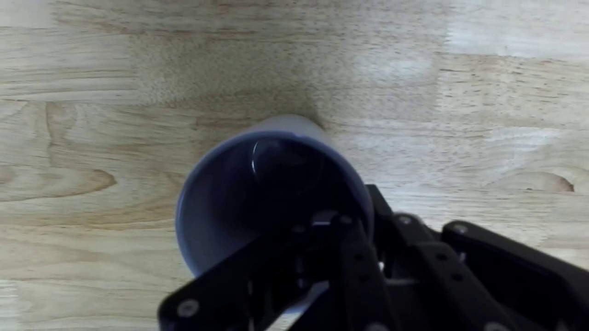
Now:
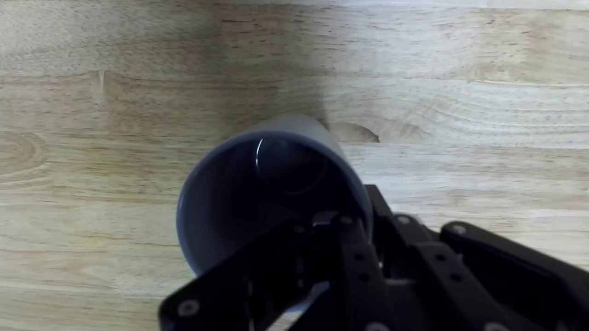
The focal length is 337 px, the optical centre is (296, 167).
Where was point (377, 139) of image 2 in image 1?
[572, 189]
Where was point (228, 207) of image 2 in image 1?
moved
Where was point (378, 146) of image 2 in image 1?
[571, 195]
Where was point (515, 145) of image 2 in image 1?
out of view
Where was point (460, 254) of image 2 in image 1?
on the gripper
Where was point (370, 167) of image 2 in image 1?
[560, 215]
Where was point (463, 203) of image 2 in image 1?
out of view
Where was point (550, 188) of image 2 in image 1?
out of view
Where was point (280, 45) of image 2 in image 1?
[493, 96]
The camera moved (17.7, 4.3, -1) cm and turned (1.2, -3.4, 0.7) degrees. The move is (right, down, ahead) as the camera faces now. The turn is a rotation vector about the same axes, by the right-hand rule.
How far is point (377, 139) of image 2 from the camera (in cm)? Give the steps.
Same point in image 1: (572, 189)
Lens distortion: small
Corrected for the turn = (572, 189) rotated by (-1.2, 3.4, -0.7) degrees = (608, 194)
Shift in x = 608 - 377 = 231 px
Pixels from centre = 608 - 296 = 312 px
Depth = (focal length × move right - pixels from centre × move ahead) / shift = (337 × 17.7 - 312 × (-1)) / 231 = (5964.9 - (-312)) / 231 = 6276.9 / 231 = 27.2 cm
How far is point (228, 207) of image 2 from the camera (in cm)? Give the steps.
Same point in image 1: it moved, so can't triangulate
Depth by eye ≈ 20.0 cm
